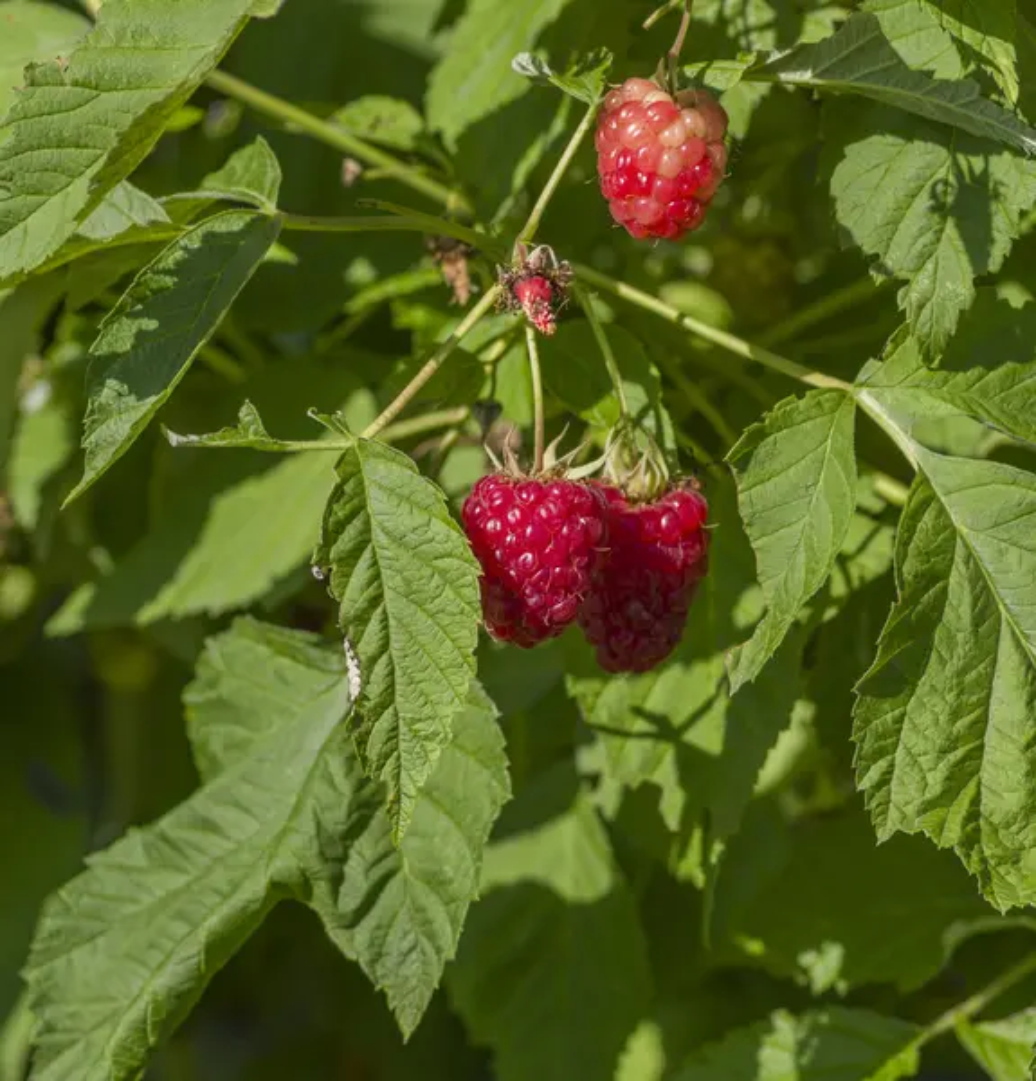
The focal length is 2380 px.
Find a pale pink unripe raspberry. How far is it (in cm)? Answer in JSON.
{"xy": [660, 157], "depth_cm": 28.5}
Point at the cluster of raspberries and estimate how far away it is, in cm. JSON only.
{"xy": [588, 564], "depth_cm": 29.3}
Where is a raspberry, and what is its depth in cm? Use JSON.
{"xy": [645, 579], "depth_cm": 30.3}
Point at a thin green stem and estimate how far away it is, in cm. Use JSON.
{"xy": [710, 334], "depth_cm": 31.6}
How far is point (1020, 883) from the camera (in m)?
0.29
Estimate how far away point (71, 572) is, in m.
0.44
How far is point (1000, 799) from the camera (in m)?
0.29
